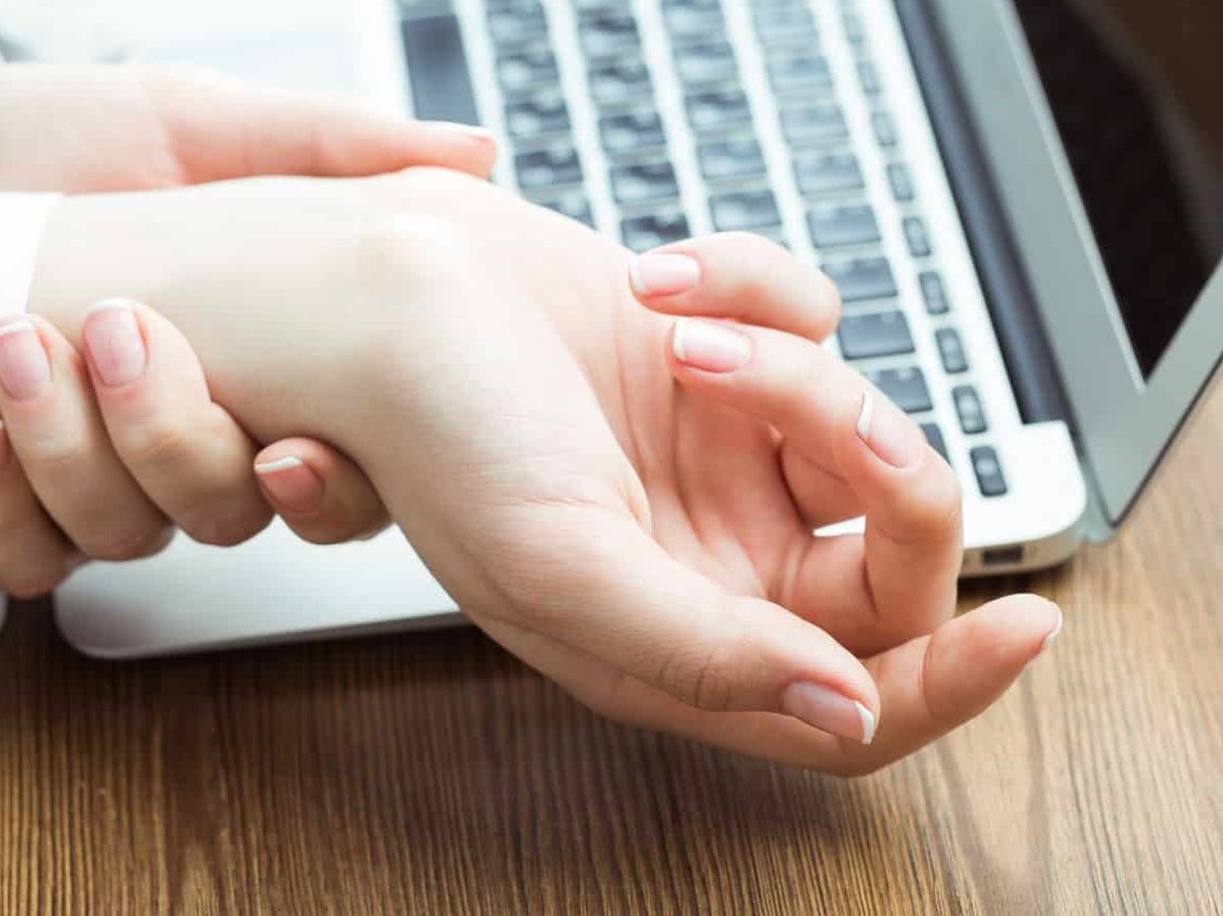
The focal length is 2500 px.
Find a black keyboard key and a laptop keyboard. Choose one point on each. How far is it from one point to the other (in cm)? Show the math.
Black keyboard key: pixel (439, 70), depth ≈ 60.4 cm
Laptop keyboard: pixel (669, 58), depth ≈ 60.4 cm
Offset across the image ≈ 5.5 cm
Depth offset = 60.4 - 60.4 = 0.0 cm
Total distance = sqrt(offset across the image^2 + depth offset^2) = sqrt(5.5^2 + 0.0^2) = 5.5 cm
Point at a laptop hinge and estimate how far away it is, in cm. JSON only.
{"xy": [959, 146], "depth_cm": 58.6}
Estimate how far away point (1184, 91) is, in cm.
51.5
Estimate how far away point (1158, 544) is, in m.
0.542
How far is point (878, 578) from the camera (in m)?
0.488
